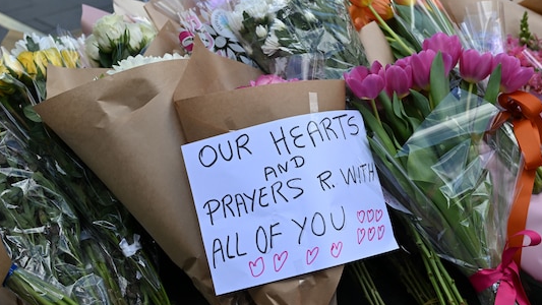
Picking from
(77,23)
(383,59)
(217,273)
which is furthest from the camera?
(77,23)

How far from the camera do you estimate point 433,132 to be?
6.22ft

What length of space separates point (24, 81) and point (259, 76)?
2.06 ft

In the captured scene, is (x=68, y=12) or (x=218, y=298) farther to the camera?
(x=68, y=12)

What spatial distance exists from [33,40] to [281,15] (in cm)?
77

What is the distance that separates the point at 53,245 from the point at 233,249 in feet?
1.61

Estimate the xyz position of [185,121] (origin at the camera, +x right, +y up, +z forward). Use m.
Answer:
(-0.21, 0.08, 1.89)

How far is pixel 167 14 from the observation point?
8.44 feet

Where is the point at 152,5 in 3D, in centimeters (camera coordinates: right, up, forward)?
(-40, 50, 260)

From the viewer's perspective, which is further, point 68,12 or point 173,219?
point 68,12

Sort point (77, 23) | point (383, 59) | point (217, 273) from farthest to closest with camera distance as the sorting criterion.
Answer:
1. point (77, 23)
2. point (383, 59)
3. point (217, 273)

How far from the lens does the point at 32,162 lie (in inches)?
81.9

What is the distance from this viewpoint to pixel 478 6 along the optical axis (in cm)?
238

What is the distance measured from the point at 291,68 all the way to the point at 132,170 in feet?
1.65

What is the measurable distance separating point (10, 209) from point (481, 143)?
121 cm

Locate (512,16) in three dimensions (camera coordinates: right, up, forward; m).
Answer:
(0.84, 0.48, 2.63)

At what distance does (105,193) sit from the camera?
209 centimetres

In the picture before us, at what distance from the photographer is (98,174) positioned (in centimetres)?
195

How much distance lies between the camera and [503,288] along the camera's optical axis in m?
1.87

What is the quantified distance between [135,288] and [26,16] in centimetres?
345

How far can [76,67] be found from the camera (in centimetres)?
223

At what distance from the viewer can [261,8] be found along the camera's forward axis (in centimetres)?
205

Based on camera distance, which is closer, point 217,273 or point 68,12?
point 217,273
